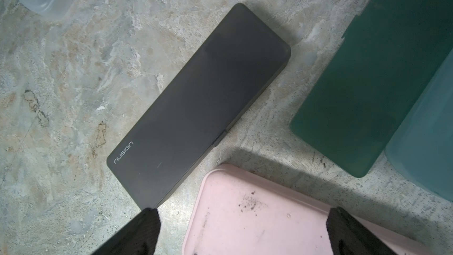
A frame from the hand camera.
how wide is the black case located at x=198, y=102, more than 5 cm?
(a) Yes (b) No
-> (a)
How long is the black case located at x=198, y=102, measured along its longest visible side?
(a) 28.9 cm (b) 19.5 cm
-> (b)
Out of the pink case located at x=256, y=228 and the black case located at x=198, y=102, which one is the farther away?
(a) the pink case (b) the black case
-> (b)
